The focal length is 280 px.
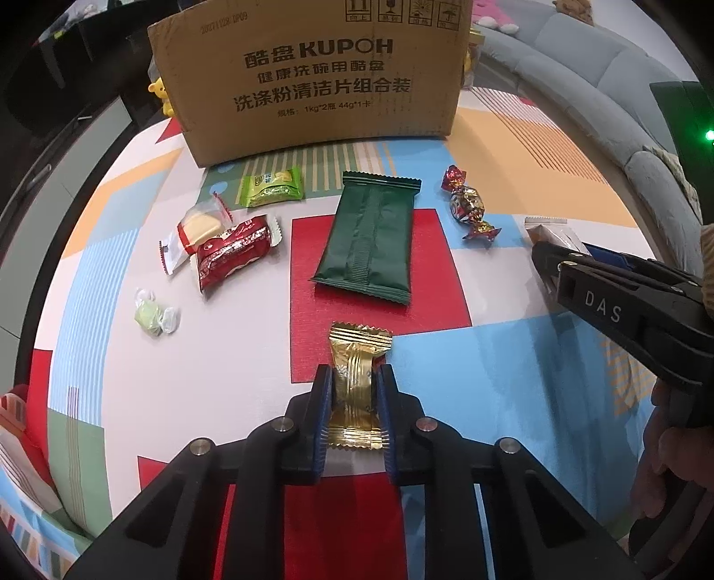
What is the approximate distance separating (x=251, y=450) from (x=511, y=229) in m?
0.199

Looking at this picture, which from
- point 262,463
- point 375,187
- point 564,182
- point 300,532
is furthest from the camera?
point 564,182

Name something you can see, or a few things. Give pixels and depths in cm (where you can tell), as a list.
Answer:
- gold foil snack [357, 379]: 11.9 cm
- clear-wrapped biscuit [197, 230]
- dark green pack [368, 237]: 15.2 cm
- yellow toy [162, 92]
- red pack [234, 254]: 14.5 cm
- pale green candy [154, 315]: 13.5 cm

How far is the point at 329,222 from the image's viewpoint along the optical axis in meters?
0.171

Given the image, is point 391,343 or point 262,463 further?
point 391,343

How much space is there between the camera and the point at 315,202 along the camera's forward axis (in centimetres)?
18.0

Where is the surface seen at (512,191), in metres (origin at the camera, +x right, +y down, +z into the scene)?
(0.132, -0.093, 0.186)

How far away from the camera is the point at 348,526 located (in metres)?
0.097

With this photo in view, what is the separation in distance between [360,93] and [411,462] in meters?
0.228

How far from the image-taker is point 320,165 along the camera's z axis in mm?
198

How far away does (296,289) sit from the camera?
5.93 inches

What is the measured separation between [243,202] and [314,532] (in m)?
0.206

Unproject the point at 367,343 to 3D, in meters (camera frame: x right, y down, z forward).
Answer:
(0.006, 0.018, 0.126)

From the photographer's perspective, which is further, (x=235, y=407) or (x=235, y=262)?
(x=235, y=262)

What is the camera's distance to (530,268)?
154mm

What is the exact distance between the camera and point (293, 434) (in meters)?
0.073

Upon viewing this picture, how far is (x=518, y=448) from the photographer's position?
62 millimetres

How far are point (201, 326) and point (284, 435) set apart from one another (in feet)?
0.332
